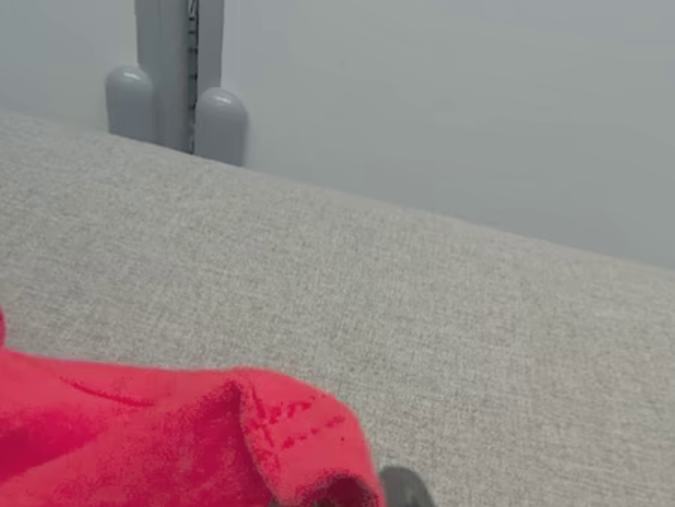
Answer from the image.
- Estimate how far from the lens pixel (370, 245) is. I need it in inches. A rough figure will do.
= 11
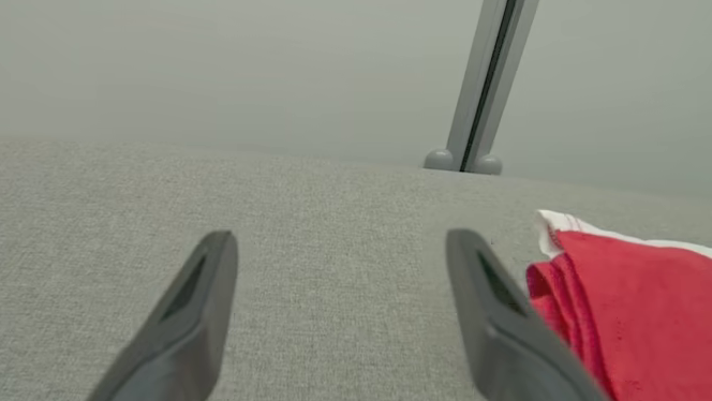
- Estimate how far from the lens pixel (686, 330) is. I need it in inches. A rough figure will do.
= 9
